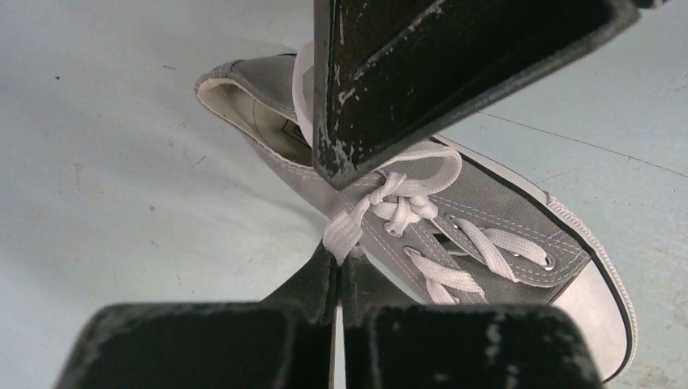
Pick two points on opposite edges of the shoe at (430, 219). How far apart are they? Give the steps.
Physical size ≈ 23.8 cm
Endpoints: (202, 77), (635, 346)
Size in pixels = √((635 − 202)² + (346 − 77)²) = 510 px
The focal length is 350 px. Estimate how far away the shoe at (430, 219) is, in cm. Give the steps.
Depth = focal length × physical size / size in pixels = 350 × 23.8 / 510 = 16.3 cm
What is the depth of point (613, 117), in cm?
18.6
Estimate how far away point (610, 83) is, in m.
0.184
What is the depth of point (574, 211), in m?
0.199
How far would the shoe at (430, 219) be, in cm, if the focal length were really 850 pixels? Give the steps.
Depth = focal length × physical size / size in pixels = 850 × 23.8 / 510 = 39.7 cm
